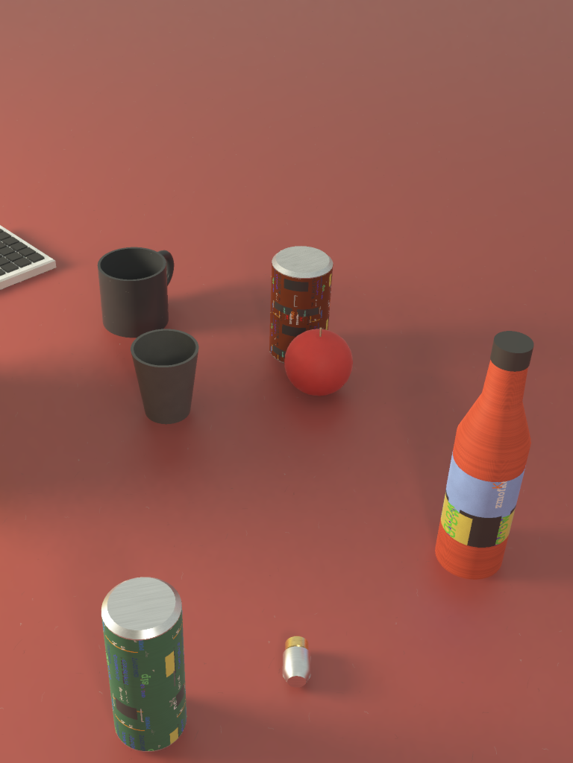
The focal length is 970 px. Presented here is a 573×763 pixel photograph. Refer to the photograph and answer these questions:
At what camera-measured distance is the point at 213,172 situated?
149.8 centimetres

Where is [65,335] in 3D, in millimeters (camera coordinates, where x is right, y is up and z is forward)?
(-257, 53, 1126)

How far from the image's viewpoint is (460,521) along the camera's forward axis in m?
0.814

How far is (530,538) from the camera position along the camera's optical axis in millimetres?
889

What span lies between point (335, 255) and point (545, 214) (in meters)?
0.345

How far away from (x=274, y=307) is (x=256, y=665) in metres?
0.426

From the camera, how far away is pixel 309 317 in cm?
105.1

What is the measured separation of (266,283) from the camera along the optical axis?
4.057 feet

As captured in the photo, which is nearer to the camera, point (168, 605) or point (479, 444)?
point (168, 605)

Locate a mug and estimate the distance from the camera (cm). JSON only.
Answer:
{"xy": [134, 297], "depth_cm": 109.5}

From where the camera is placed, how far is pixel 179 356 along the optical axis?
1.011m

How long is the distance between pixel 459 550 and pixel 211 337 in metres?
0.431

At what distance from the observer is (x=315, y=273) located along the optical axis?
40.26 inches

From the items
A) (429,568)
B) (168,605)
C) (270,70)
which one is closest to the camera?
(168,605)

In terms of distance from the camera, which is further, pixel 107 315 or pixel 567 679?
pixel 107 315

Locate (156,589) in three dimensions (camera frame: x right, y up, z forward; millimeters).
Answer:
(-87, -140, 652)

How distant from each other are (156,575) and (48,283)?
0.514 m

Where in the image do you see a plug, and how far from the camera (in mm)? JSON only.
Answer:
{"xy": [296, 662], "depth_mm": 743}

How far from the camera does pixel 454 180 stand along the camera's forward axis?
150.6 cm
